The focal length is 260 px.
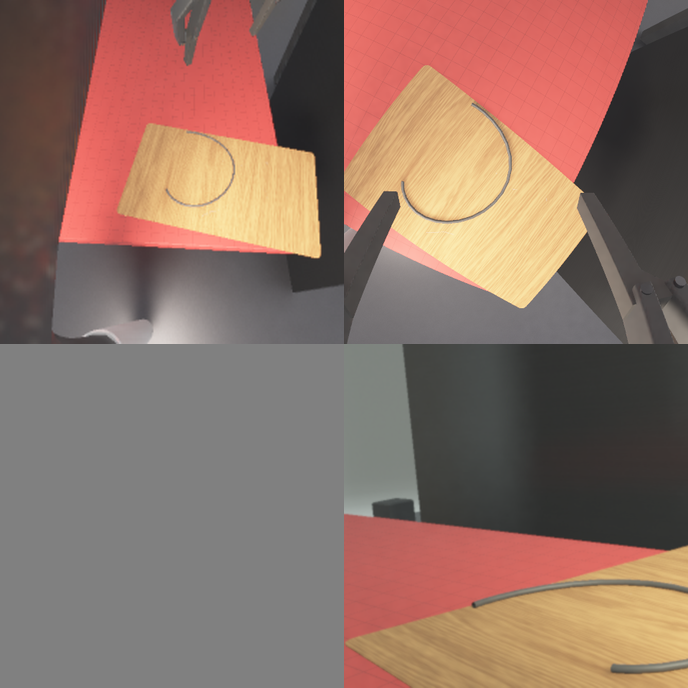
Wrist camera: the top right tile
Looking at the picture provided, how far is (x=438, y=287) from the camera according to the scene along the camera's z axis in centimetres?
117.9

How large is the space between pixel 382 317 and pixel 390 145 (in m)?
1.221

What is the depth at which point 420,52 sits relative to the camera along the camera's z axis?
37.8cm

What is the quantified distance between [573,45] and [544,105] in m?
0.139

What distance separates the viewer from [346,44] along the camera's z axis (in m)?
0.340

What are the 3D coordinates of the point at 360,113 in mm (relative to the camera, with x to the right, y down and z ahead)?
(-251, -96, 362)

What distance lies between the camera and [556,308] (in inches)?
53.86

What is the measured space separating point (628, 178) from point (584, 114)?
430 mm

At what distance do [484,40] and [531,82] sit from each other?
110 mm

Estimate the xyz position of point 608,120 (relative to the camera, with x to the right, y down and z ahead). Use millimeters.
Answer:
(410, -223, 1079)

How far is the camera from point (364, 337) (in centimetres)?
109.0

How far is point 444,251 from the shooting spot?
41.8cm

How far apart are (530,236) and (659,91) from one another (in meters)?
0.741

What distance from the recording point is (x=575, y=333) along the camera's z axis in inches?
56.36

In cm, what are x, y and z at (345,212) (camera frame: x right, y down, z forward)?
(-28.7, 6.9, 36.8)

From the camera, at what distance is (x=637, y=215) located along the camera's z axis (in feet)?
2.231

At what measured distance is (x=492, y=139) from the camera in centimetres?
42.2
